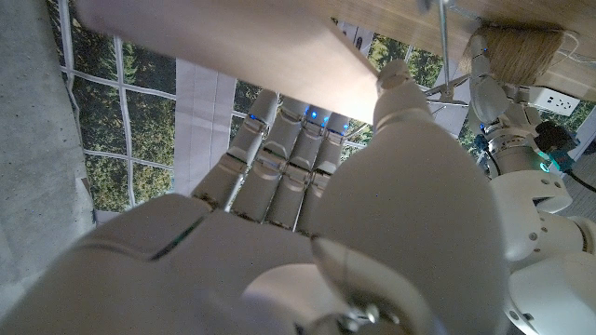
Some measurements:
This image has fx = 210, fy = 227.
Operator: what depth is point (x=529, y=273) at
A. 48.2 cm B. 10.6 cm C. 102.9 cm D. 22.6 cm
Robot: D. 22.6 cm
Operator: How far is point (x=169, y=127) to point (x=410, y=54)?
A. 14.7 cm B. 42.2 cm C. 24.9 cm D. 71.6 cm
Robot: D. 71.6 cm
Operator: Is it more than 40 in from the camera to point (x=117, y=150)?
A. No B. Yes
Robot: A. No
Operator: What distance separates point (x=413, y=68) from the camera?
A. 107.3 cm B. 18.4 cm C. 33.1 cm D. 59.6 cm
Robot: D. 59.6 cm
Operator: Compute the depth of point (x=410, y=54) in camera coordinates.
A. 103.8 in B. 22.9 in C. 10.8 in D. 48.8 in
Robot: B. 22.9 in
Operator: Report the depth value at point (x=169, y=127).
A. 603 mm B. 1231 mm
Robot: A. 603 mm
